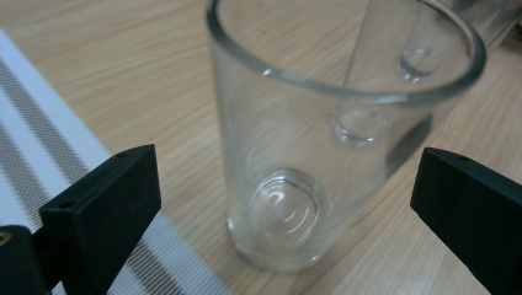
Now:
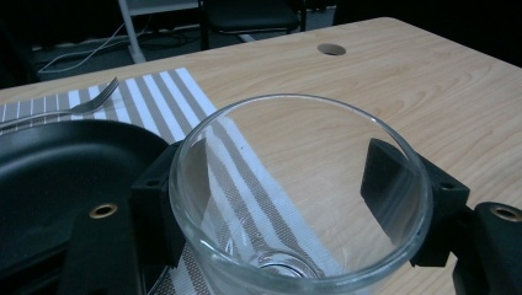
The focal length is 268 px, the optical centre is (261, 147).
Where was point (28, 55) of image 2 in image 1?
out of view
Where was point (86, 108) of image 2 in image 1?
out of view
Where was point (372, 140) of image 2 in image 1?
moved
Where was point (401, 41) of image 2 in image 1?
out of view
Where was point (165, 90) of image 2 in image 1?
out of view
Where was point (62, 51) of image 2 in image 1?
out of view
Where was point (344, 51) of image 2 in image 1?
out of view
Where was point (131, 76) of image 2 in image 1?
out of view
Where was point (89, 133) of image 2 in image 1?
out of view
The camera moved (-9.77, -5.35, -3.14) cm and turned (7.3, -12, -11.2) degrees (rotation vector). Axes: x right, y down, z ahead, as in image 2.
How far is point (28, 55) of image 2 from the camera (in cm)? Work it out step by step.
In image 1: out of view, so can't triangulate
Depth by eye ≈ 151.6 cm
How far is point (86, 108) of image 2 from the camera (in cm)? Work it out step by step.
In image 1: out of view, so can't triangulate
Depth by eye ≈ 30.6 cm
